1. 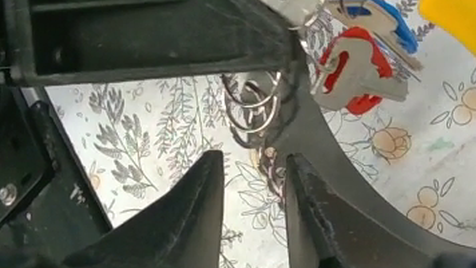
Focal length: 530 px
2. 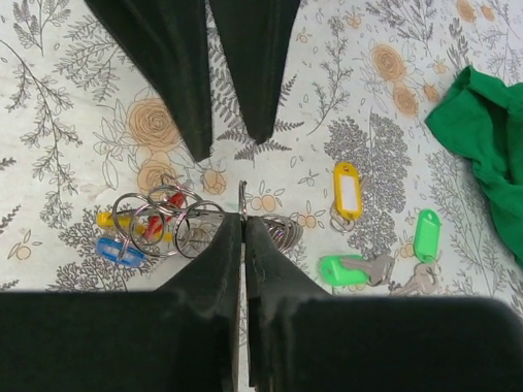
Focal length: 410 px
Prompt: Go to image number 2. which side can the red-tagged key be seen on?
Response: Left

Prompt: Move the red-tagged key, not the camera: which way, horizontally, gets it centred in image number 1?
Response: Left

